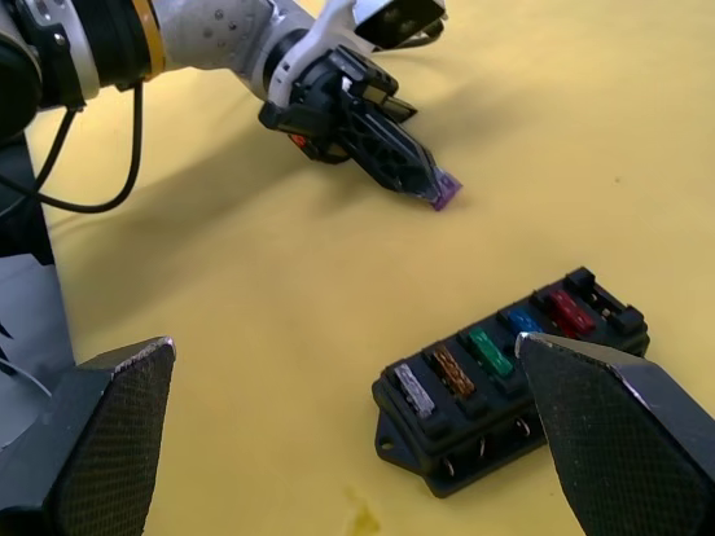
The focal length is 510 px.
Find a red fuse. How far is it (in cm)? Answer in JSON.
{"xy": [573, 317], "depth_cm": 17.8}
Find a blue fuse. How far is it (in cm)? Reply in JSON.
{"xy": [521, 320], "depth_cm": 18.2}
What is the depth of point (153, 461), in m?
0.090
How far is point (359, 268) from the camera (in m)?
0.259
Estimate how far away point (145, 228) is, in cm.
32.3
